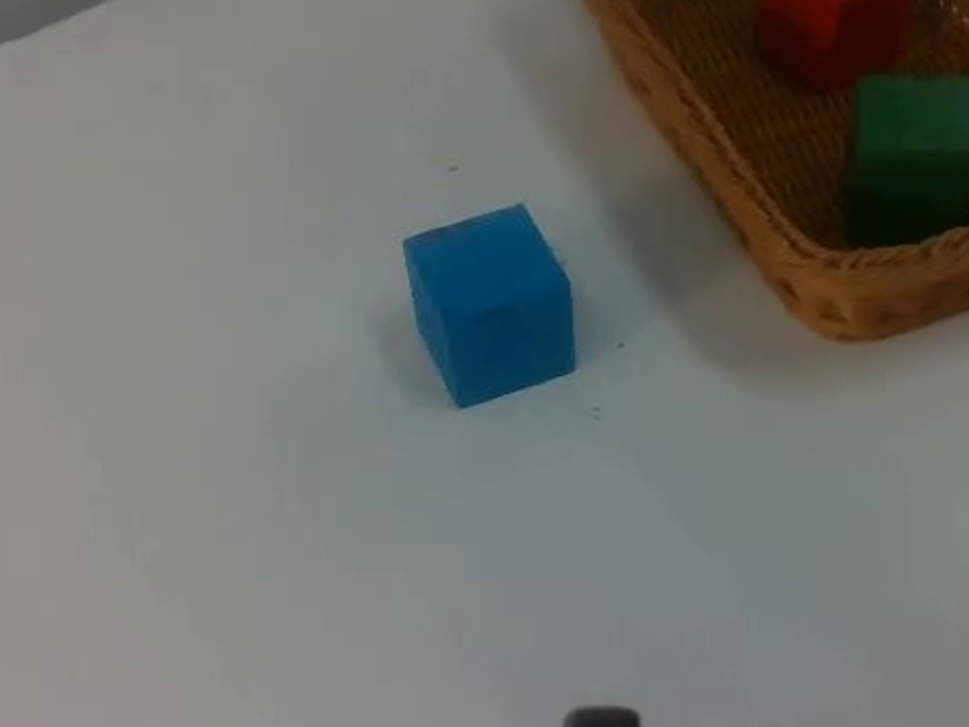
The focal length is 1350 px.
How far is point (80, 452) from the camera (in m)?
0.51
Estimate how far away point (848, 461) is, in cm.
50.1
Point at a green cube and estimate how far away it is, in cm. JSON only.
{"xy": [919, 161], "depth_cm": 52.2}
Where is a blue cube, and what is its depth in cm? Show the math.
Location: (494, 302)
Edges: (465, 221), (521, 388)
Apparent span = √((521 − 465)² + (388 − 221)²) = 176 px
Actual span ≈ 6.7 cm
Distance from the camera = focal length × actual span / apparent span = 1350 × 6.7 / 176 = 51.4 cm
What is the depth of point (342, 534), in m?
0.48
